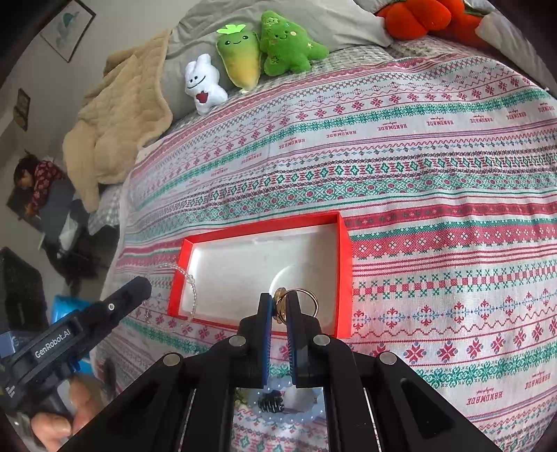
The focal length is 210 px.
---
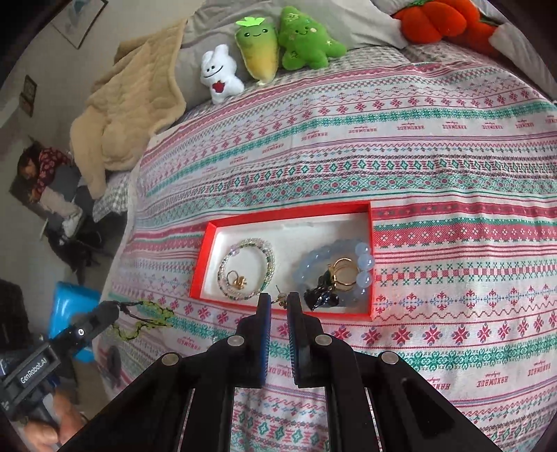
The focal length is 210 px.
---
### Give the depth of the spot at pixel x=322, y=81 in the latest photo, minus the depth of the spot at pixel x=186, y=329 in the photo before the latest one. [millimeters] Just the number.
54

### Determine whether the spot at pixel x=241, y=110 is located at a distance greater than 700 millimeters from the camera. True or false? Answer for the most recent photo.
False

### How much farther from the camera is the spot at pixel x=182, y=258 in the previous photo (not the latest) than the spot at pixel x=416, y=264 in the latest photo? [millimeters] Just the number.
59

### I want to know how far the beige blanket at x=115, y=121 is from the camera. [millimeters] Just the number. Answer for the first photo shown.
636

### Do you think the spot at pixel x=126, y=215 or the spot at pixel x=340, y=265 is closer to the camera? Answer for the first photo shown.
spot at pixel x=340, y=265

